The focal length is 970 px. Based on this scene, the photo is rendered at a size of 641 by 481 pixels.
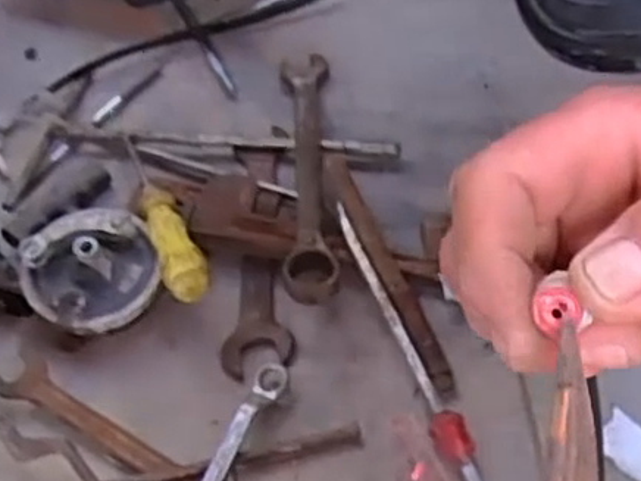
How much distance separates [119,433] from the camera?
66.6 centimetres

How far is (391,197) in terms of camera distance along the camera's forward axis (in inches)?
30.94

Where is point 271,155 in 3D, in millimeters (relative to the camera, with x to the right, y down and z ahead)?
(-41, -71, 815)

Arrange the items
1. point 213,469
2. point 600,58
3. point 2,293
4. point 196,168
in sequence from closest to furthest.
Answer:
point 600,58
point 213,469
point 2,293
point 196,168

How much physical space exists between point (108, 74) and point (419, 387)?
443mm

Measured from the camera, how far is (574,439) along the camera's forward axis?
19.6 cm

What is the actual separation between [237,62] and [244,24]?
2.10 inches

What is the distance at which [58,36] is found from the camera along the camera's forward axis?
948mm

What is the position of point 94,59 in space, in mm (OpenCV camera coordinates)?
(-207, -166, 906)

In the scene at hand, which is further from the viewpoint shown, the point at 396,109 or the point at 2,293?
the point at 396,109

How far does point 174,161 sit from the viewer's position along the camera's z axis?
32.43 inches

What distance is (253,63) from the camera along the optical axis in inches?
34.42

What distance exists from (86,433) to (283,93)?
13.60 inches

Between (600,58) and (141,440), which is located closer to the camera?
(600,58)

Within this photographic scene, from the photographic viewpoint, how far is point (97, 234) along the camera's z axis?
717 millimetres

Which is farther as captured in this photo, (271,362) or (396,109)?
(396,109)

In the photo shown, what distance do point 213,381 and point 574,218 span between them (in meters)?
0.478

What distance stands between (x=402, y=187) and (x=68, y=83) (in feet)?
1.070

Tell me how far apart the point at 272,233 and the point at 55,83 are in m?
0.285

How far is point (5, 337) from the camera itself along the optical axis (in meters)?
0.731

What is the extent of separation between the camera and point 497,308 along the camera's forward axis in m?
0.224

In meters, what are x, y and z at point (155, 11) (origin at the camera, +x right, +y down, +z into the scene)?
(-0.162, -0.225, 0.966)

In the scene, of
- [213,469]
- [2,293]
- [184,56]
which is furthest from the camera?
[184,56]
